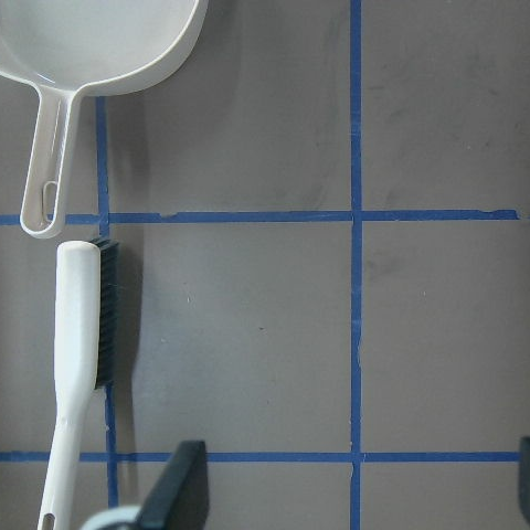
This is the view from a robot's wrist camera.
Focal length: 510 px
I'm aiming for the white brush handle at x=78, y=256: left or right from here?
left
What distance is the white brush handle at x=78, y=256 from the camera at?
roughly 44.0 cm
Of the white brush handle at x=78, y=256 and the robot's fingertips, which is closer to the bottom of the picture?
the robot's fingertips
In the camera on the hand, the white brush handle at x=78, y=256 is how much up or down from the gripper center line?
3.9 cm up
